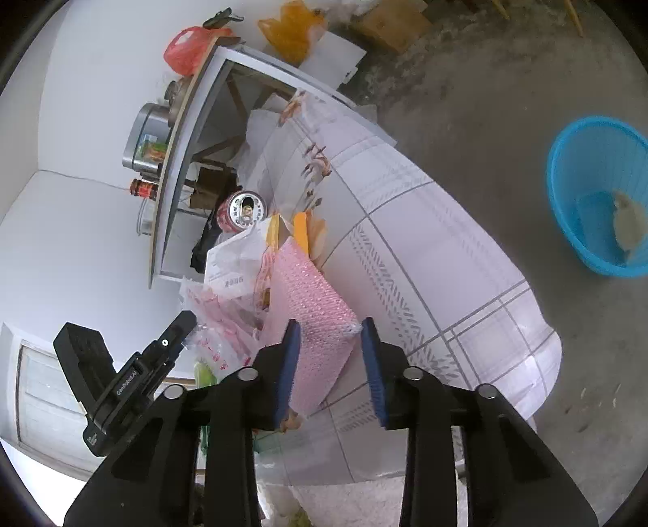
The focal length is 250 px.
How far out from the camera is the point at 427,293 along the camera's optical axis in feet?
0.413

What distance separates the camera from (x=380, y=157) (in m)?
0.197

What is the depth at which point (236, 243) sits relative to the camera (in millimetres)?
245

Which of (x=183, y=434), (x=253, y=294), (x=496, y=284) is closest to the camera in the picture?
(x=183, y=434)

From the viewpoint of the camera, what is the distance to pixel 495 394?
0.063 meters

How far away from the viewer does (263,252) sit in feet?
0.735

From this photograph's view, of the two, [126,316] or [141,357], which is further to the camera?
[126,316]

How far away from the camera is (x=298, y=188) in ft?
0.827

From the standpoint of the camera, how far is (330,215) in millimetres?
194

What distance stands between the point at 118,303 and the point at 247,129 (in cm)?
141.5

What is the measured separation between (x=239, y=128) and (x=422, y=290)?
5.898ft

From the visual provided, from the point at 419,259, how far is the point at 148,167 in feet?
3.160

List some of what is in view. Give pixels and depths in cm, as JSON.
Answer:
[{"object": "pink bubble mailer", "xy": [312, 312], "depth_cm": 13.3}]

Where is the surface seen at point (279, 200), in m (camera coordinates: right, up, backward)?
(-0.062, 0.080, -0.288)

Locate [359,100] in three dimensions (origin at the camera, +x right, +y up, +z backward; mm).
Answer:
(146, 866, -1080)

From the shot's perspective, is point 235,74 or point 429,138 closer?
point 429,138

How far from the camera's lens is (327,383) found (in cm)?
14.3

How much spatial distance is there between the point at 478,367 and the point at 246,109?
5.689ft
